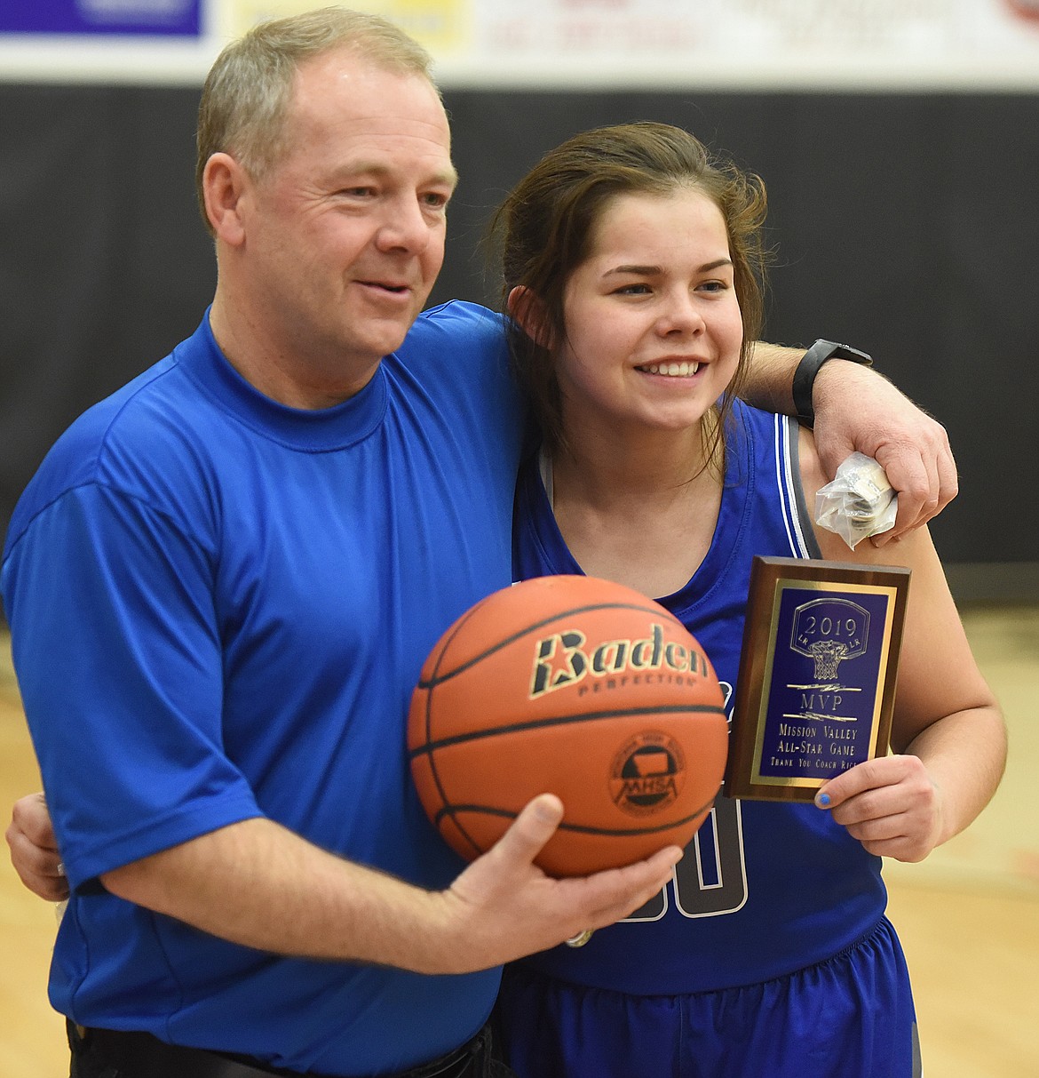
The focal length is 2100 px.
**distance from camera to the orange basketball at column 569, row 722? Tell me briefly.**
Close to 1.52 m.

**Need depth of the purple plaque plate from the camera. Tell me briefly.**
I'd say 1.64 m.

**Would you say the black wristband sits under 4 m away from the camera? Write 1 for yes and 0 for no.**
1

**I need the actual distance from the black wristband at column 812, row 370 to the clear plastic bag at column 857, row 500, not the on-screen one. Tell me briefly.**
Best guess: 0.22 m.

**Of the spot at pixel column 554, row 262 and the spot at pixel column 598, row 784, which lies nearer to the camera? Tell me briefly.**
Looks like the spot at pixel column 598, row 784.

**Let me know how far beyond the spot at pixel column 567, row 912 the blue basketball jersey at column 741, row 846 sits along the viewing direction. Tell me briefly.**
Something like 0.23 m.

